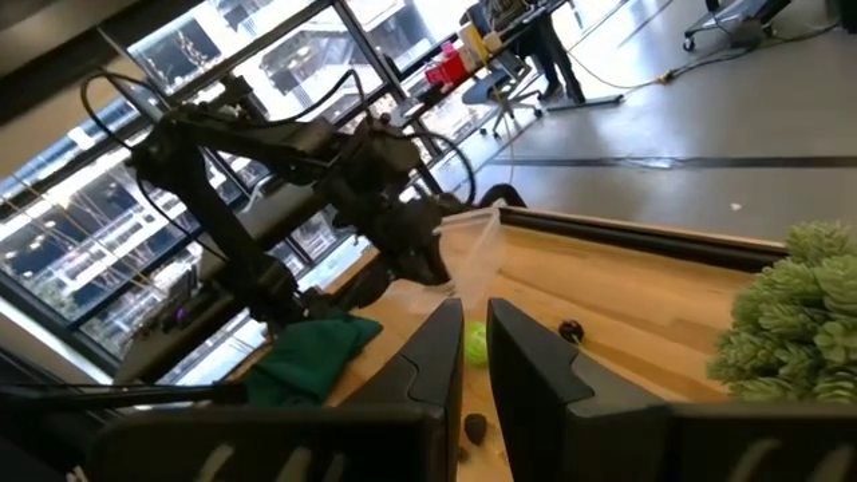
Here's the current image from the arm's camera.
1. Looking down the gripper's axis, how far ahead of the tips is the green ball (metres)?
0.347 m along the approach axis.
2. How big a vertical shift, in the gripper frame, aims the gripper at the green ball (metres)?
Just 0.238 m down.
